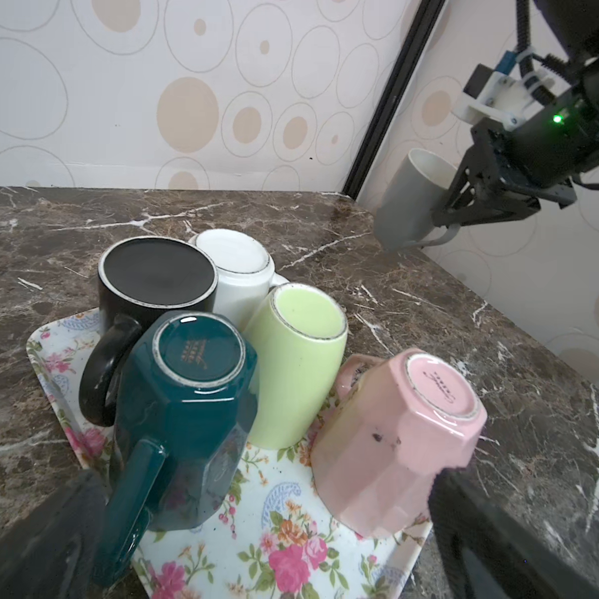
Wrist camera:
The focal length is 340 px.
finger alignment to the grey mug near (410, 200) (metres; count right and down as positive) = 0.172, -0.005
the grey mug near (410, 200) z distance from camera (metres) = 0.399
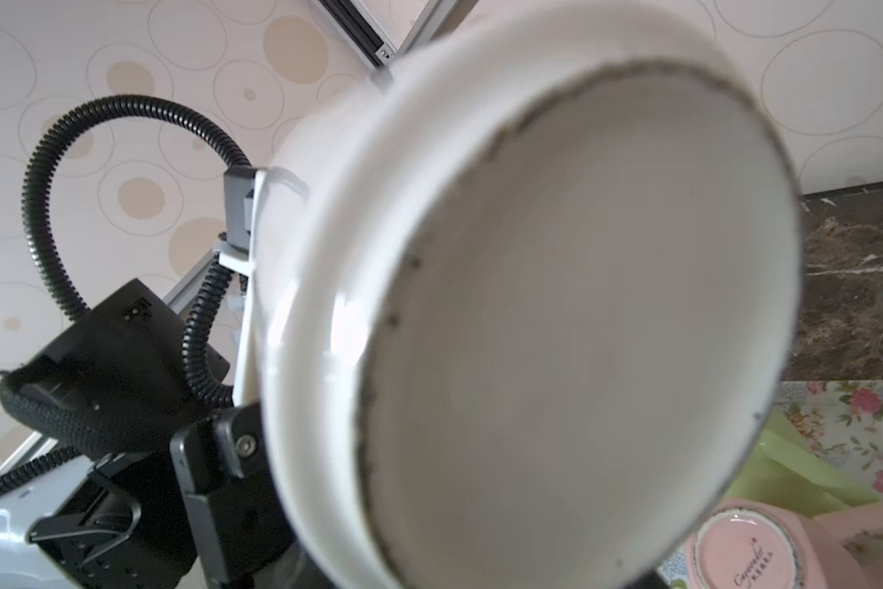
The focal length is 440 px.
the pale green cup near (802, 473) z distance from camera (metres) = 0.247
